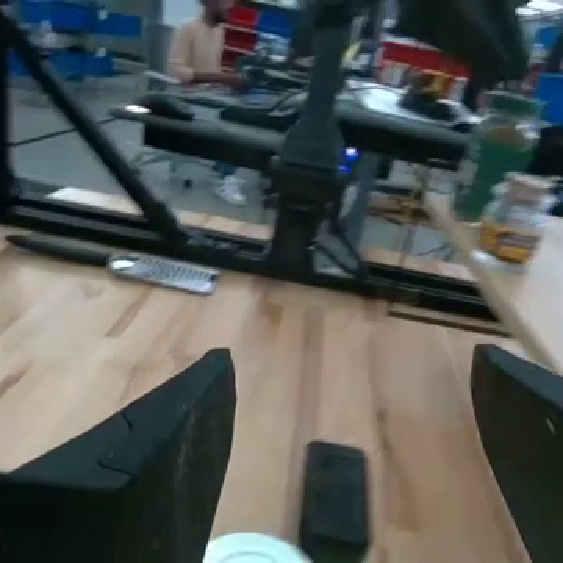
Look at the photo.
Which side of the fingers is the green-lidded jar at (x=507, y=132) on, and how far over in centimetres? right 14.1 cm
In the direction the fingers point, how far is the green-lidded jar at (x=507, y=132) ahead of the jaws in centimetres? 31.6 cm
